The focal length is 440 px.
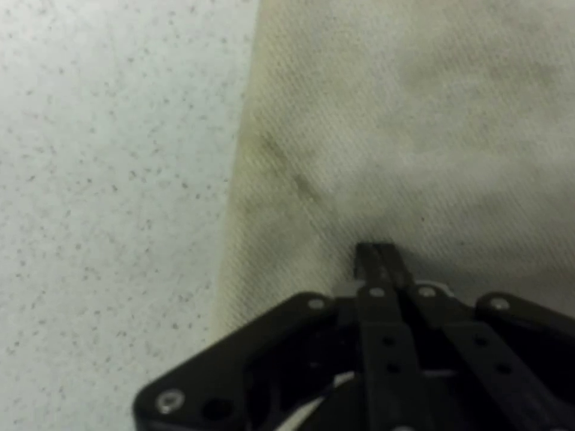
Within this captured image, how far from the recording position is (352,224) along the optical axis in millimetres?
168

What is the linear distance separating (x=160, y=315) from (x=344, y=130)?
0.350ft

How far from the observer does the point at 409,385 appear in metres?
0.08

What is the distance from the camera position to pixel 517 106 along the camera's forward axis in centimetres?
16.0

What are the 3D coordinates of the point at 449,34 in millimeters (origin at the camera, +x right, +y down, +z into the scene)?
(57, -64, 154)

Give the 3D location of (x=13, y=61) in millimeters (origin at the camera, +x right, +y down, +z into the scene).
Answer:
(-99, -56, 160)

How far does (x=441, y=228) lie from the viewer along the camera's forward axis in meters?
0.17

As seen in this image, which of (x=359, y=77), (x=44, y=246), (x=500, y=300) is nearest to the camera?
(x=500, y=300)

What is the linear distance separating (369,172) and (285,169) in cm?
3.2

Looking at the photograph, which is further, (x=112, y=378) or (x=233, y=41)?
(x=112, y=378)

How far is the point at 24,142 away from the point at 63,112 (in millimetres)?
20

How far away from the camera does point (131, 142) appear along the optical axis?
0.548 feet

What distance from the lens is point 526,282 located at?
6.80 inches

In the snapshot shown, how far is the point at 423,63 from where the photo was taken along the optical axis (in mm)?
157

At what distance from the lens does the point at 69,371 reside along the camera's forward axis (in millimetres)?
192

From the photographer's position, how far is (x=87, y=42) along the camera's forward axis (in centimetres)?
15.8

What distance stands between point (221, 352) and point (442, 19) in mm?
133

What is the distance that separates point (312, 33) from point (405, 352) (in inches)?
4.43

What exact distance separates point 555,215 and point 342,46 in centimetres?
10.2

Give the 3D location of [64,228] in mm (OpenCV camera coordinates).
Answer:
(-89, 5, 176)

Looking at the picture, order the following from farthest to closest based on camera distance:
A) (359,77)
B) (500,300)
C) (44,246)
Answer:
(44,246), (359,77), (500,300)

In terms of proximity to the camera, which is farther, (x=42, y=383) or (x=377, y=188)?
(x=42, y=383)

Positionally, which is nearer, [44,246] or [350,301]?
[350,301]
